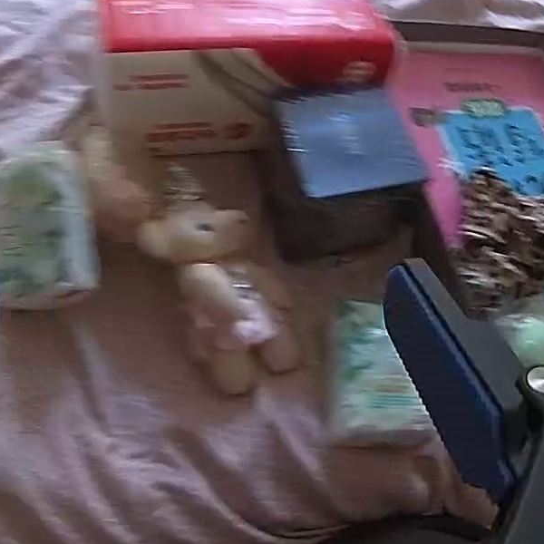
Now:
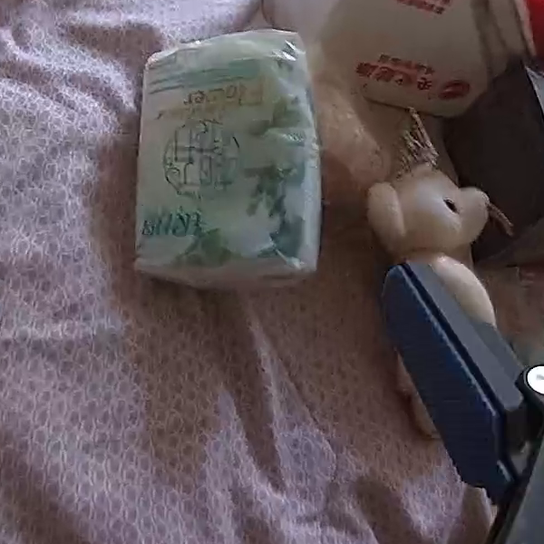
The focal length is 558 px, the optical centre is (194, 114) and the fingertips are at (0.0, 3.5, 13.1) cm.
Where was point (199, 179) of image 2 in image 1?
[15, 244]
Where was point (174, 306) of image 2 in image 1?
[28, 323]
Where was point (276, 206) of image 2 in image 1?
[57, 253]
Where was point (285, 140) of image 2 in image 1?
[56, 211]
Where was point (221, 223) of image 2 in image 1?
[31, 269]
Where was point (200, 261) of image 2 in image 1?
[25, 294]
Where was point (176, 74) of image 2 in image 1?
out of view
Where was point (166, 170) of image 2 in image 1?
[0, 242]
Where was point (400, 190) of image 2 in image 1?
[161, 224]
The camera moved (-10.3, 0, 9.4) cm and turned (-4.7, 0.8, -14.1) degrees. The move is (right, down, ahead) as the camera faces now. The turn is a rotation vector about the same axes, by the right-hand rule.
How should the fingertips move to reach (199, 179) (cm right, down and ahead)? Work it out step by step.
Same point in image 1: (15, 244)
Lens distortion: too large to triangulate
Estimated depth ≈ 16.8 cm
Right of the camera = (x - centre x) · depth / focal length = (199 - 194) · 16.8 / 558 = 0.2 cm
Down from the camera = (y - centre y) · depth / focal length = (179 - 114) · 16.8 / 558 = 2.0 cm
From the fingertips = (right, down, depth) - fingertips = (0.2, 2.0, 16.8) - (0.0, 3.5, 13.1) = (0.2, -1.5, 3.7) cm
Would the fingertips close on that exact spot? no
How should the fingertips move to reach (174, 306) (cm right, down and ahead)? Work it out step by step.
Same point in image 1: (28, 323)
Lens distortion: too large to triangulate
Estimated depth ≈ 16.8 cm
Right of the camera ≈ -0.6 cm
Down from the camera ≈ 6.1 cm
From the fingertips = (right, down, depth) - fingertips = (-0.6, 6.1, 16.8) - (0.0, 3.5, 13.1) = (-0.6, 2.6, 3.7) cm
Would the fingertips close on that exact spot? no
